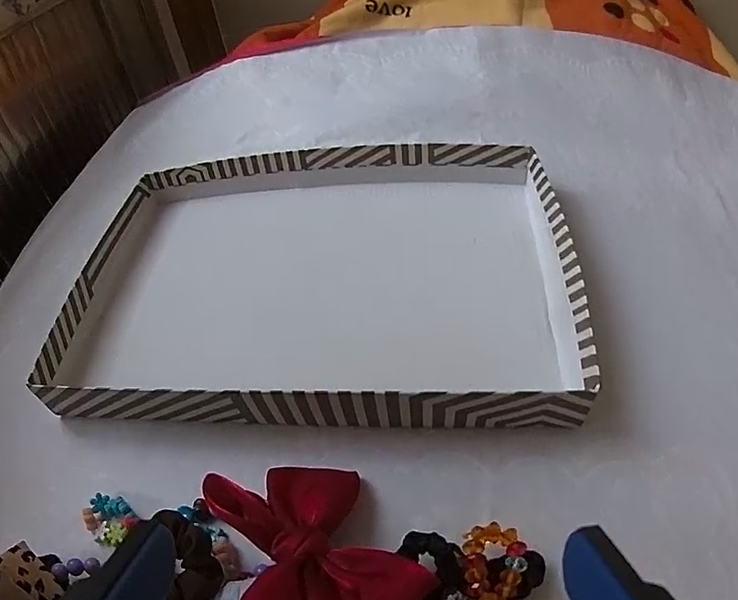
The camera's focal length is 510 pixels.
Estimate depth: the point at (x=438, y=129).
approximately 44.9 cm
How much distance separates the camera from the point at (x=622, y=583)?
approximately 7.4 cm
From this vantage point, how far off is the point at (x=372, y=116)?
approximately 46.6 cm
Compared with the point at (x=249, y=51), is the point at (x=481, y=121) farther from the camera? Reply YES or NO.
NO
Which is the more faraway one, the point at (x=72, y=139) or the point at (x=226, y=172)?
the point at (x=72, y=139)
